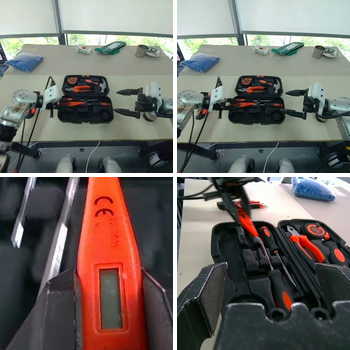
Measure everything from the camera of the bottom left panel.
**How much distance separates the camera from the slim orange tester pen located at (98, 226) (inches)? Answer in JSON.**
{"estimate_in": 3.8}

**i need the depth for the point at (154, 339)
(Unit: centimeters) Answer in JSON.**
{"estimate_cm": 7.7}

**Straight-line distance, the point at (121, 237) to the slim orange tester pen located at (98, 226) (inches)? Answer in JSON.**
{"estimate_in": 0.3}

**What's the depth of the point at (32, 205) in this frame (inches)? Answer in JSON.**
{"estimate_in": 6.8}

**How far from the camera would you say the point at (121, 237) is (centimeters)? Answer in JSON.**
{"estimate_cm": 9.4}

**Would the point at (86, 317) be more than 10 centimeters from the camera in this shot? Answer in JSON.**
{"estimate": false}

